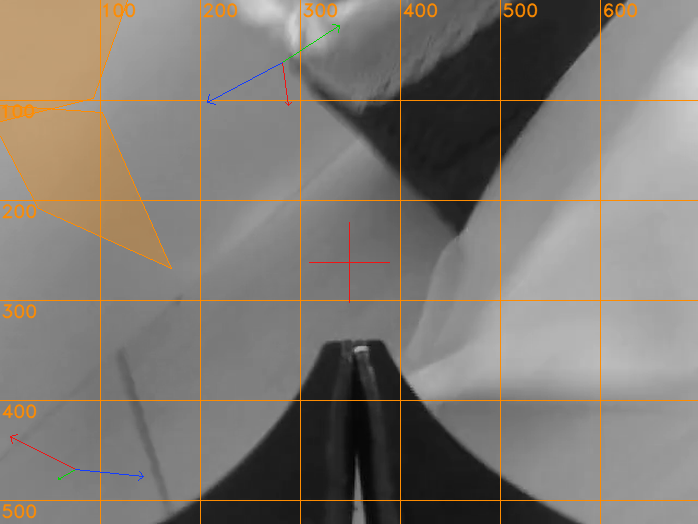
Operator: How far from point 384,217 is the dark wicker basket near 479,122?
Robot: That's roughly 312 millimetres.
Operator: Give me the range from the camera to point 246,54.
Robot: It's about 571 millimetres away.
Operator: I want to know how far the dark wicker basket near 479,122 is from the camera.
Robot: Estimated at 348 millimetres.
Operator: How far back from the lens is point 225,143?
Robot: It's 630 millimetres away.
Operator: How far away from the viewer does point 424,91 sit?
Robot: 313 millimetres.
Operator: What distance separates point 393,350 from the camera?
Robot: Somewhere near 574 millimetres.
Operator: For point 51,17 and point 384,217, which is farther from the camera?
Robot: Probably point 384,217.
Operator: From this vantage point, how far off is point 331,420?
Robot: It's about 83 millimetres away.
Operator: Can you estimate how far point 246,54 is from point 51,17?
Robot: Roughly 181 millimetres in a straight line.
